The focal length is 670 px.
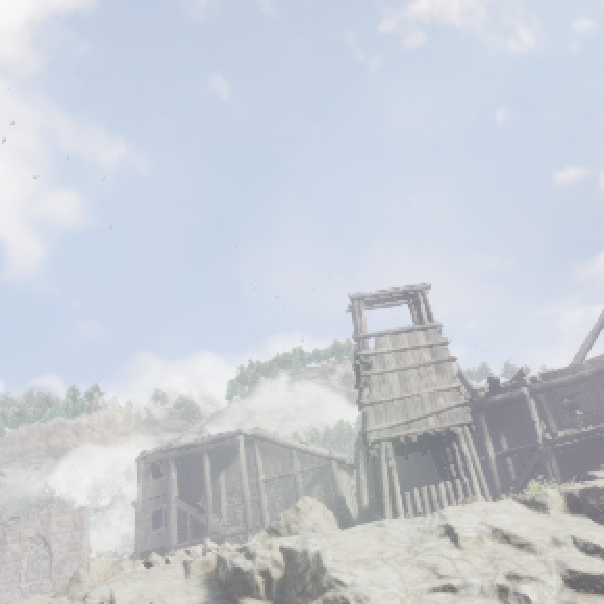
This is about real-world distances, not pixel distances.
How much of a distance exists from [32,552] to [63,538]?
6414mm

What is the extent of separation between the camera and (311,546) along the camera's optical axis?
1535 cm

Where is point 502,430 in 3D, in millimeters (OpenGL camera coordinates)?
(9567, -5849, -31383)

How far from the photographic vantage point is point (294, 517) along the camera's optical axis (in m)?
22.0

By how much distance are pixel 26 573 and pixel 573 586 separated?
47.0 metres

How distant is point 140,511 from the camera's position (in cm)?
4447

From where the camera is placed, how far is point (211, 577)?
17428 mm

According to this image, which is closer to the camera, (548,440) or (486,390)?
(548,440)

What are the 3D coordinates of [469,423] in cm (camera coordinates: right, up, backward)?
(608, -420, -2388)

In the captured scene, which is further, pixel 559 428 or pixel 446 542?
pixel 559 428

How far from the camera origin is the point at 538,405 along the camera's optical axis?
30.8m

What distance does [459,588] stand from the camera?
14.5m

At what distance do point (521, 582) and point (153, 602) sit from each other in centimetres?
797

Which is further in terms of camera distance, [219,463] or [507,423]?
[219,463]

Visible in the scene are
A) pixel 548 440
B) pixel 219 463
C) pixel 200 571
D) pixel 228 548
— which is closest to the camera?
pixel 200 571

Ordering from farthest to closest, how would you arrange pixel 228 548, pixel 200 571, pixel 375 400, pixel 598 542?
pixel 375 400, pixel 228 548, pixel 200 571, pixel 598 542

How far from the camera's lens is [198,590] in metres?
16.9

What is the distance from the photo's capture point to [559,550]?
1536 centimetres

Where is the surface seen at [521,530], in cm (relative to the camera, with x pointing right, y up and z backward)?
(515, -513, -1576)

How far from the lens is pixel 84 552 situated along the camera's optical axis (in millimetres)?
53708

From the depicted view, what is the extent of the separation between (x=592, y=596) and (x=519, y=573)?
181cm

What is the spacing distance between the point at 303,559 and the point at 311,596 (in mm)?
824

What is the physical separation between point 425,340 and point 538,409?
8.86m
